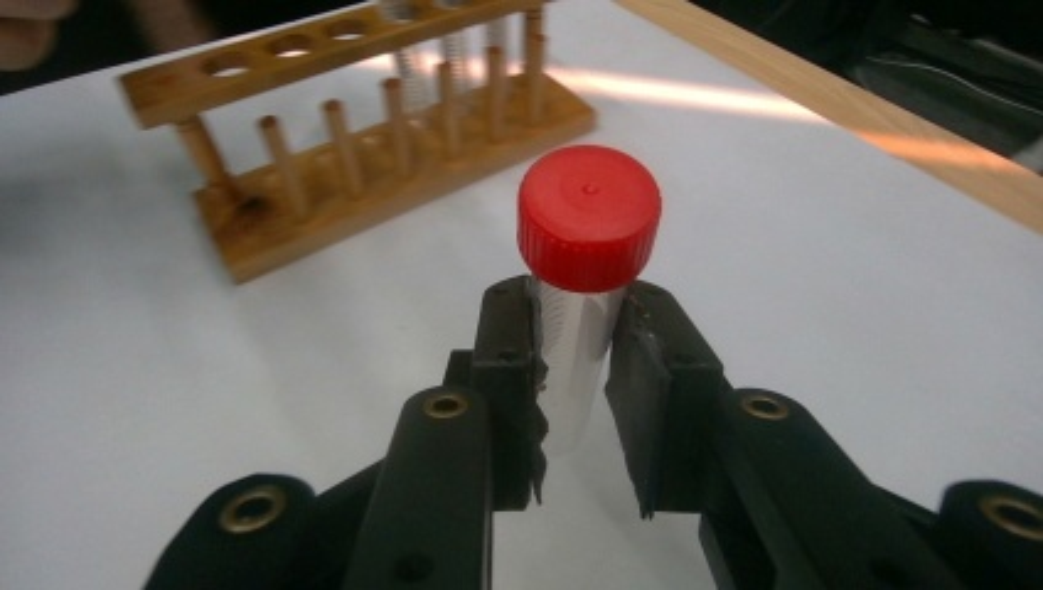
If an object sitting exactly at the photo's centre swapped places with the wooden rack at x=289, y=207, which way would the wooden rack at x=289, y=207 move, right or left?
right

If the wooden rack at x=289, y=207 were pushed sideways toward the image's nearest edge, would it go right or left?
left

